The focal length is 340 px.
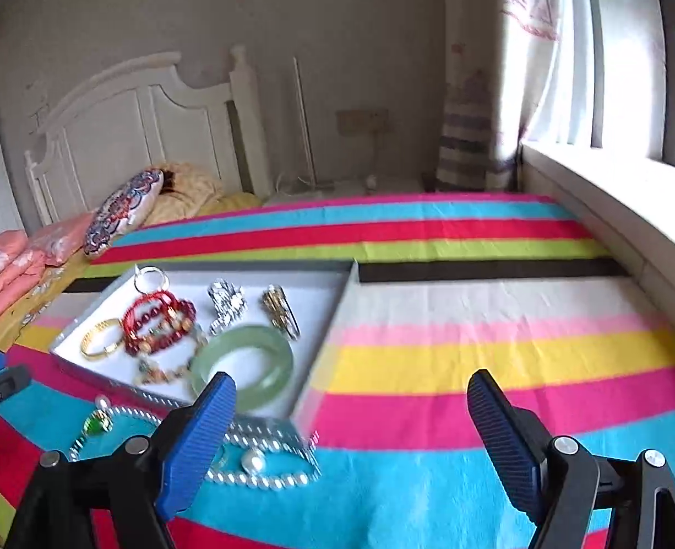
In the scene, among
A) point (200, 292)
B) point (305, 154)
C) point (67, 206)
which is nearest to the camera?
point (200, 292)

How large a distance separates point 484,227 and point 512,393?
0.851ft

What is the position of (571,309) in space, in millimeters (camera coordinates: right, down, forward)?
(205, 29, 247)

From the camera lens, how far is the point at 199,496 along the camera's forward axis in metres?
0.158

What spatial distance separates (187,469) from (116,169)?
63.53 inches

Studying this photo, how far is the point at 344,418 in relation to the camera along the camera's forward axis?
20.0cm

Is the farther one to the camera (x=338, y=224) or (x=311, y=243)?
(x=338, y=224)

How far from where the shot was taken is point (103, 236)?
875mm

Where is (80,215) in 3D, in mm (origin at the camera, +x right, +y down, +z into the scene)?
(-1282, -308, 1318)

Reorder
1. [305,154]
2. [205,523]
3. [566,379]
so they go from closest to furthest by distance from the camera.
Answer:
[205,523]
[566,379]
[305,154]

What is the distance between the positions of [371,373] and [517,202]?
1.279 ft

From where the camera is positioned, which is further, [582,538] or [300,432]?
[300,432]

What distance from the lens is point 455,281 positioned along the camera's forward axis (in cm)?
30.9

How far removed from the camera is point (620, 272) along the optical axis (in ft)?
0.905

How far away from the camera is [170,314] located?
31.2cm

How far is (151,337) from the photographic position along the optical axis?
265 millimetres

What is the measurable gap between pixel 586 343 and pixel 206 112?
4.226 ft

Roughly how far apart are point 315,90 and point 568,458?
1195 millimetres

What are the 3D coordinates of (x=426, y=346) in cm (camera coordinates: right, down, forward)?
(6.7, 5.4, 24.4)

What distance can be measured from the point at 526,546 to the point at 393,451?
0.096 m

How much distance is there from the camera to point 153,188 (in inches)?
37.74

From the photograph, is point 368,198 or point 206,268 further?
point 368,198

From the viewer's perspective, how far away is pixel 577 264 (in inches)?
11.87
